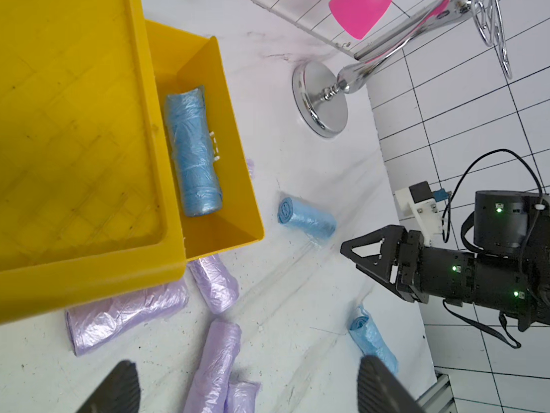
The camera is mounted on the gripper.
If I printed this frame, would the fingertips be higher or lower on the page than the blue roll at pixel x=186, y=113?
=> lower
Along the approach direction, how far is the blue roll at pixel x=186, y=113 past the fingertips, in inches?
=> 9.3
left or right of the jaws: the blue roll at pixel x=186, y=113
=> left
